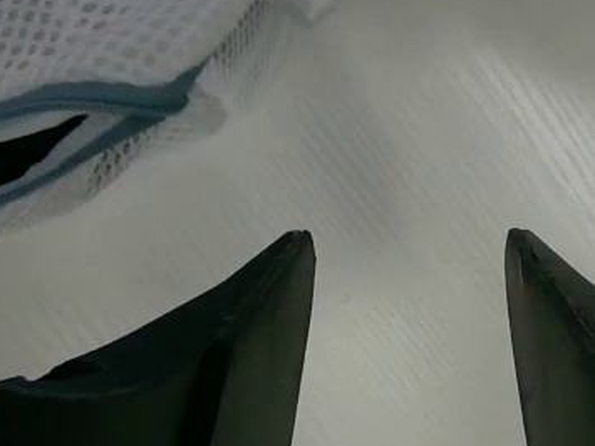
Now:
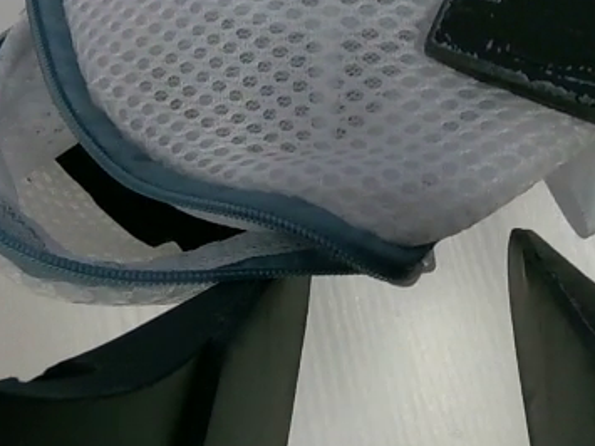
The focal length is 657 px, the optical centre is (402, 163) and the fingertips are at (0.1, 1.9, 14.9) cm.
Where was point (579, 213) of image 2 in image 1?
[303, 15]
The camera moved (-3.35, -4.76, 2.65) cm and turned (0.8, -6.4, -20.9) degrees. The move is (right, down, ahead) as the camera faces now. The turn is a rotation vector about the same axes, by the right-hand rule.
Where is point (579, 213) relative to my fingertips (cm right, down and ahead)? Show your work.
In image 1: (303, 15)
Lens distortion: small
With the camera's turn undone = (303, 15) rotated by (-0.8, 6.4, 20.9) degrees = (433, 13)
Parallax in y = 13 - 213 = -200 px
Pixels from centre = 13 - 163 = -150 px
Depth = (focal length * move down - pixels from centre * move ahead) / parallax = (657 * (-4.76) - (-150) * 2.65) / (-200) = (-3127.32 - (-397.5)) / (-200) = -2729.82 / (-200) = 13.6 cm
Right of the camera = (x - centre x) * depth / focal length = (579 - 402) * 13.6 / 657 = 3.7 cm
Down from the camera = (y - centre y) * depth / focal length = (213 - 163) * 13.6 / 657 = 1.0 cm
Offset = (right, down, depth) - fingertips = (3.7, 1.0, 13.6) - (0.1, 1.9, 14.9) = (3.6, -0.9, -1.3) cm
Between the fingers? maybe
